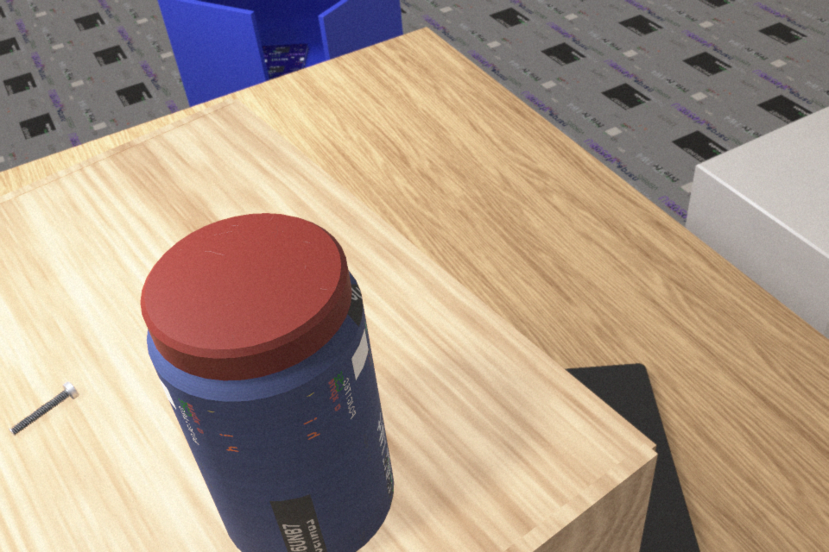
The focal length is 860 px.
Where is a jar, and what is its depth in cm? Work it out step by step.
Position in the image: (273, 381)
Edge pixels: (171, 405), (374, 370)
Size in the image = √((374 − 171)² + (405 − 370)²) = 206 px
True size ≈ 7.4 cm
Distance = focal length × true size / size in the image = 860 × 7.4 / 206 = 30.9 cm
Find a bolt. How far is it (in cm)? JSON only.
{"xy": [46, 408], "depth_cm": 43.8}
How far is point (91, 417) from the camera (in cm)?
44.0
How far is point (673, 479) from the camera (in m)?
1.047
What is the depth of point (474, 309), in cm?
47.3
